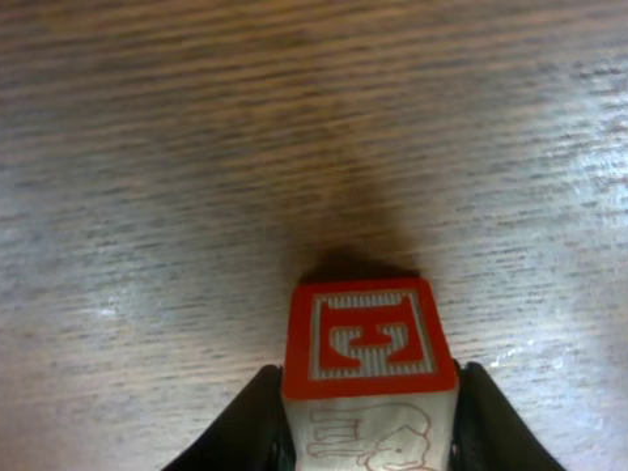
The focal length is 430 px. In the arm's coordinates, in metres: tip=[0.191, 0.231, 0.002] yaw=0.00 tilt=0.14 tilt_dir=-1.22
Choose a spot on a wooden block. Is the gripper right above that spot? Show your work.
Wooden block: at (370, 373)
Where the gripper would land: (342, 345)
Gap right in the picture ~ 0.004 m
Gap up in the picture ~ 0.020 m, after correcting for the viewing angle (in raw pixels, the point is below the landing spot)
Picture right, in the arm's axes = (cos(yaw), sin(yaw)) = (cos(0.00), sin(0.00)) = (1.000, 0.000)
Picture up, in the arm's axes = (-sin(yaw), cos(yaw)) = (0.000, 1.000)
Move = gap right * picture right + gap up * picture up = 0.004 * (1.000, 0.000) + 0.020 * (0.000, 1.000) = (0.004, 0.020) m
Goal = tip + move = (0.191, 0.231) + (0.004, 0.020) = (0.195, 0.251) m
Distance to move = sqrt(0.004**2 + 0.020**2) = 0.02040 m
Lined up (within 0.02 m)? 0.02040 >= 0.02, so no
